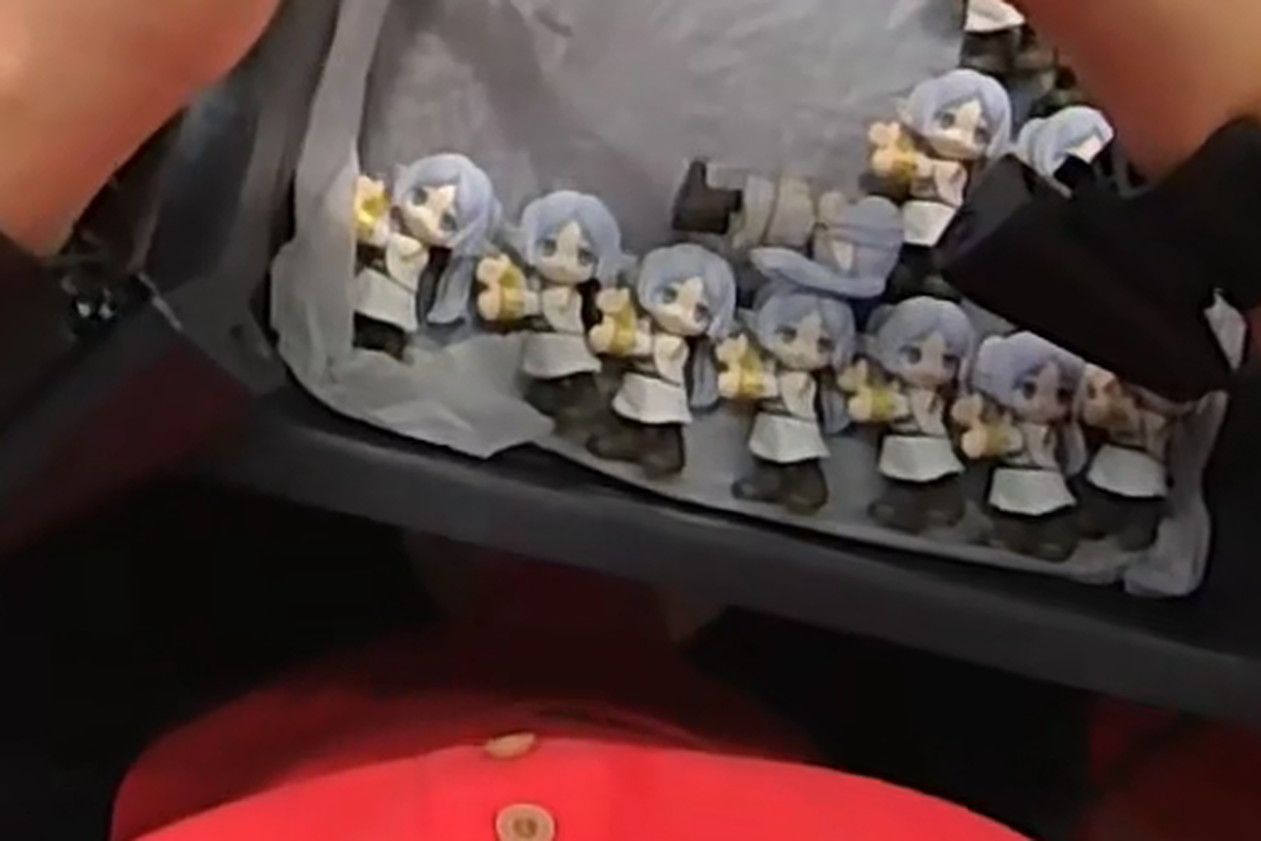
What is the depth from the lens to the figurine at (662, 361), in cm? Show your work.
Edge pixels: (690, 243), (612, 460)
True size parallel to the image plane: about 6.5 cm
Size in the image = sqrt((690 - 612)^2 + (460 - 243)^2) = 231 px
Focal length: about 1520 px
Depth = focal length * true size / size in the image = 1520 * 6.5 / 231 = 42.8 cm
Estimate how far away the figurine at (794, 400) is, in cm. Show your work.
Edge pixels: (806, 291), (776, 505)
True size parallel to the image plane: about 6.0 cm
Size in the image = sqrt((806 - 776)^2 + (505 - 291)^2) = 216 px
Depth = focal length * true size / size in the image = 1520 * 6.0 / 216 = 42.2 cm
